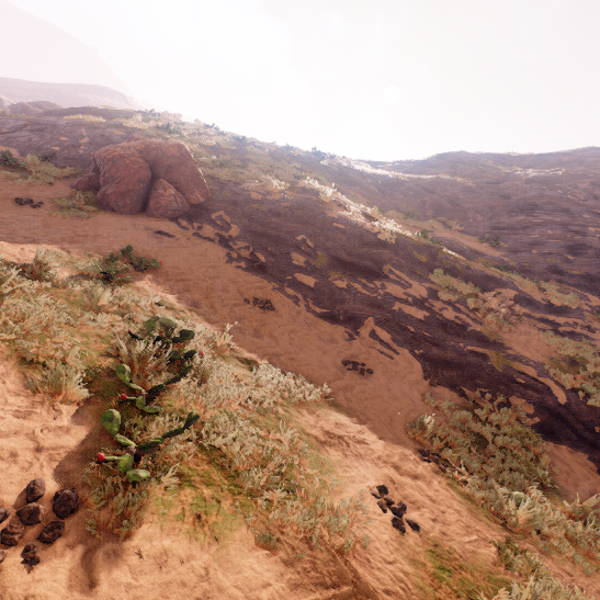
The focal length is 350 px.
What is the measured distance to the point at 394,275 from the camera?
36.4 ft

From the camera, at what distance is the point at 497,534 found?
3.93 m

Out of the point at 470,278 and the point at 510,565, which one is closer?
the point at 510,565

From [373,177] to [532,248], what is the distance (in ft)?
39.6

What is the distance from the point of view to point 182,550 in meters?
2.27

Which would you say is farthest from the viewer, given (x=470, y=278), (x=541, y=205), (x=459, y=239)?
(x=541, y=205)

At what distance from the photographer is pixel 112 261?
672 centimetres

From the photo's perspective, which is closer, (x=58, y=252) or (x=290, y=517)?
(x=290, y=517)

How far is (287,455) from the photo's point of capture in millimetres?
3725

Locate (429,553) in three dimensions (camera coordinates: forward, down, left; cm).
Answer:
(322, 232, -118)

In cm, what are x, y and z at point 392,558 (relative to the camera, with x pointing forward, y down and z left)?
(296, 218, -77)

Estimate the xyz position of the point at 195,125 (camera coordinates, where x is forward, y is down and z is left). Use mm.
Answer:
(24798, -12351, 7411)

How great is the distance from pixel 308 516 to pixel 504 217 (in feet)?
74.1

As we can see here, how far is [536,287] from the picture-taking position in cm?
1276

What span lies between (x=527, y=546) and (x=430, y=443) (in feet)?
5.41

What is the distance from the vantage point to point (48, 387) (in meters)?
3.06

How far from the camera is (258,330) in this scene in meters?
7.09

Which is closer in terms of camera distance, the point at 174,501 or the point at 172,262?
the point at 174,501

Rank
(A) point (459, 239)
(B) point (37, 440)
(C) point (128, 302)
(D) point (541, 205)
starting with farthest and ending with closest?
(D) point (541, 205)
(A) point (459, 239)
(C) point (128, 302)
(B) point (37, 440)

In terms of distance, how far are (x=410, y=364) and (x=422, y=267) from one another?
514 centimetres

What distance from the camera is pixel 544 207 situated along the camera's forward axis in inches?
845

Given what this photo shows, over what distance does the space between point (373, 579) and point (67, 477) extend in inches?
94.8

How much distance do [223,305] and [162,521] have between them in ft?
17.8
